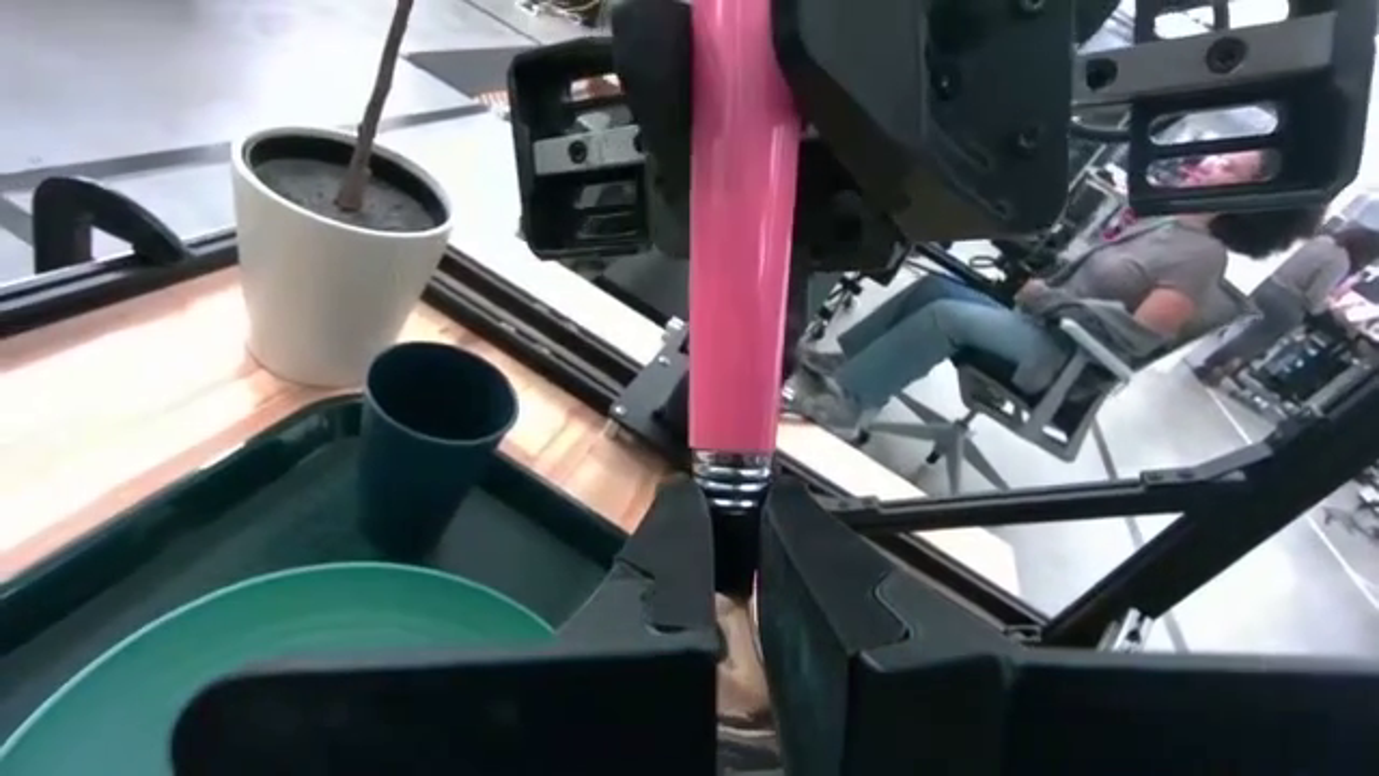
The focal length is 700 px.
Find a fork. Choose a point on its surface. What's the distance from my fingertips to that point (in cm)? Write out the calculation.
Where the fingertips would meet: pixel (759, 516), depth: about 11.0 cm
Fork: pixel (740, 216), depth: about 10.0 cm
Forward = object depth - fingertip depth = 10.0 - 11.0 = -1.0 cm
Right of the fingertips: about -0.4 cm
Down from the fingertips: about -4.4 cm
Distance = sqrt(forward^2 + right^2 + down^2) = sqrt((-1.0)^2 + (-0.4)^2 + (-4.4)^2) = 4.5 cm
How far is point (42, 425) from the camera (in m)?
0.37
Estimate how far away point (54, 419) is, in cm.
37.6
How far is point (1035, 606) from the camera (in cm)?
62.4
